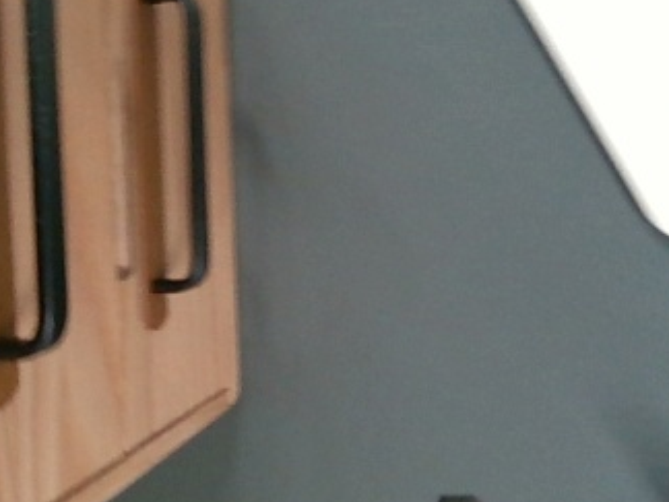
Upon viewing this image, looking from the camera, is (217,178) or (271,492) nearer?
(217,178)

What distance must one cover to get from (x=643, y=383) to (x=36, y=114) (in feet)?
1.28

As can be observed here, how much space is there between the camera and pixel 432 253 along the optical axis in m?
0.53

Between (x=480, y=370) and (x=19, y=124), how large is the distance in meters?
0.34

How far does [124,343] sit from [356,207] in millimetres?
196

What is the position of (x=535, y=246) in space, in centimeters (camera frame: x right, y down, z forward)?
(12.4, -0.3, 51.2)

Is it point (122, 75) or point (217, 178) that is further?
point (217, 178)

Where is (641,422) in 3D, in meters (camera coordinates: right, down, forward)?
(0.185, 0.104, 0.507)

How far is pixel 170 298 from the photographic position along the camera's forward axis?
45.6cm

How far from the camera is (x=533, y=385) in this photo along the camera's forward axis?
521 millimetres

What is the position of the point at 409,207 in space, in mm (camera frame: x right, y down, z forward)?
(48, -29, 528)

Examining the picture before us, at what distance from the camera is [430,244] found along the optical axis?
0.53m

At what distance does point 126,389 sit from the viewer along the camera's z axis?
1.344 feet

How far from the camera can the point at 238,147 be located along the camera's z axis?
0.55m

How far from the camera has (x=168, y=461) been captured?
0.59m

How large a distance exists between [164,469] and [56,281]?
334 millimetres

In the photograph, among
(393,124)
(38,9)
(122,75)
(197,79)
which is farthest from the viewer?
(393,124)

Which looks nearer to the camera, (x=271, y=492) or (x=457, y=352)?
(x=457, y=352)

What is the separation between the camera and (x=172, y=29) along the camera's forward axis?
0.45 meters

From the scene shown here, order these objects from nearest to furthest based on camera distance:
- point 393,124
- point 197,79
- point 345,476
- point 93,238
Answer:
point 93,238 → point 197,79 → point 393,124 → point 345,476

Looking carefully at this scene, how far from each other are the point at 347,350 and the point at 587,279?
0.16 metres

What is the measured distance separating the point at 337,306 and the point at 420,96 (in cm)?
15.0

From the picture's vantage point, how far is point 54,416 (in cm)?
34.3
